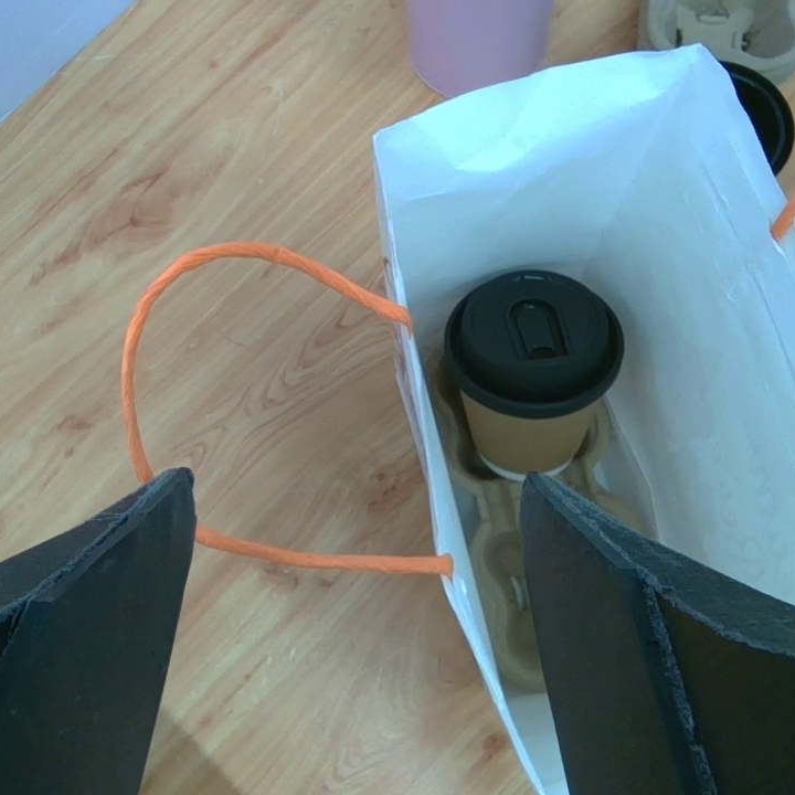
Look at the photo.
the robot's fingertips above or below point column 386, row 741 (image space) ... above
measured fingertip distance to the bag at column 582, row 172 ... 0.198 meters
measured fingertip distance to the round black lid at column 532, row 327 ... 0.232 meters
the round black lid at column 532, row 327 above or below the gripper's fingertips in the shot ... above
